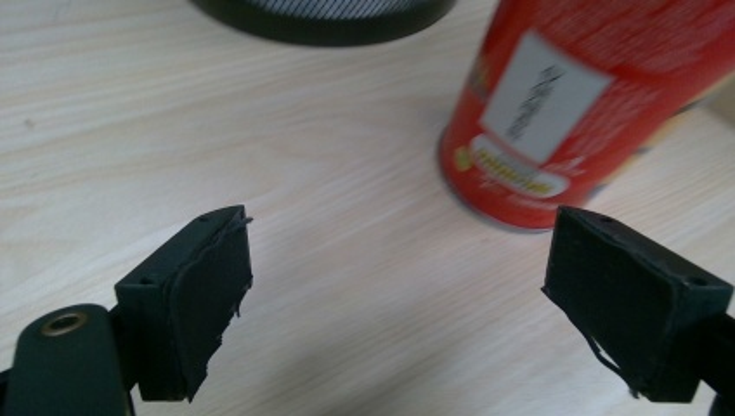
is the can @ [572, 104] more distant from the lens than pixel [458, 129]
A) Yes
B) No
B)
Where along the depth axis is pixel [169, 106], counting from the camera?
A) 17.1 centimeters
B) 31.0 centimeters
A)
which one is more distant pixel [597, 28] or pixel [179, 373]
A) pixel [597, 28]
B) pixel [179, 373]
A)
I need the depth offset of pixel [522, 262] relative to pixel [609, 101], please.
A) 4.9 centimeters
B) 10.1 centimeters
A)
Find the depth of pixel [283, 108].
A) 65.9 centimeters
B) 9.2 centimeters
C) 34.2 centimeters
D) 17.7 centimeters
D)
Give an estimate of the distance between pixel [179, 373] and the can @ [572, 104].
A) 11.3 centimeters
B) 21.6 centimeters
A)
